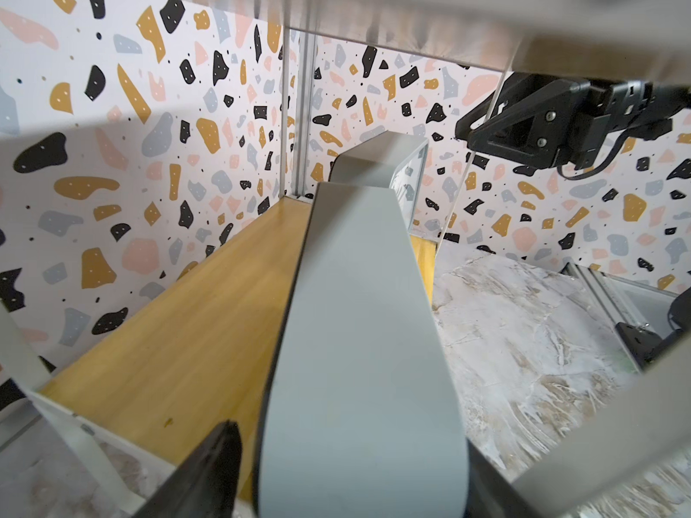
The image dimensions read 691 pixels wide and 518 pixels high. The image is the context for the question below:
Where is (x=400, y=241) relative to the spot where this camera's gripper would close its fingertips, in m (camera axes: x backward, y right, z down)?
(-0.022, 0.024, -0.060)

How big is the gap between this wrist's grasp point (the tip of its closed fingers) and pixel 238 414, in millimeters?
81

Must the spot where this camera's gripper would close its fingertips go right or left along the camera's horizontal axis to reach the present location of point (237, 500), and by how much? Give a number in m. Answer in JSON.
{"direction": "left", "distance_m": 0.043}

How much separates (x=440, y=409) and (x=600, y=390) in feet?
1.73

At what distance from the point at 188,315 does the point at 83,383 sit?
0.205 feet

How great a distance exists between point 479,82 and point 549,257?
43.0cm

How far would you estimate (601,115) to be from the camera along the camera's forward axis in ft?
0.81

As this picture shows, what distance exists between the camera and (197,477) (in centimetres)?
6.6

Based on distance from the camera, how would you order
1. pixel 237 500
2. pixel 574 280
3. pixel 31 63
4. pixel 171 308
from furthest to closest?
pixel 574 280, pixel 31 63, pixel 171 308, pixel 237 500

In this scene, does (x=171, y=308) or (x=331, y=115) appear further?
(x=331, y=115)

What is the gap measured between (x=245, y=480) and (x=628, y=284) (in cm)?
91.4

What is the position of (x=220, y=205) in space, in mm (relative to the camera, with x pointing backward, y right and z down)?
(-540, -236, -93)

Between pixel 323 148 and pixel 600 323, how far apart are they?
27.14 inches

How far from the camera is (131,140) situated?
0.34 m

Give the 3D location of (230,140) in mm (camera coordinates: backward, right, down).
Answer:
(-520, -207, -198)

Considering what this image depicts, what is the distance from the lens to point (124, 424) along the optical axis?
13.5 cm

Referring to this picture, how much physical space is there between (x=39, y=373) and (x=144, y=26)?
35.3 centimetres

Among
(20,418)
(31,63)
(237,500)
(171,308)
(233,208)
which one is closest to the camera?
(237,500)

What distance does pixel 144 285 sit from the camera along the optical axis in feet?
1.33

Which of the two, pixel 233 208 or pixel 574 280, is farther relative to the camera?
pixel 574 280

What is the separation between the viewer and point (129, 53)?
31.5cm

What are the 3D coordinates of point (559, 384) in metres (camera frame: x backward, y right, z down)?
(-0.421, 0.307, 0.170)

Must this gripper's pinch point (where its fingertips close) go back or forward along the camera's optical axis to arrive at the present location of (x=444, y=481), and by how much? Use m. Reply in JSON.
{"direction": "back", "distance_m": 0.041}

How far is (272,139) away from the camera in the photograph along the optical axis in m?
0.66

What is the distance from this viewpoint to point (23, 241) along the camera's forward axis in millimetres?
258

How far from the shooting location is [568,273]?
2.388ft
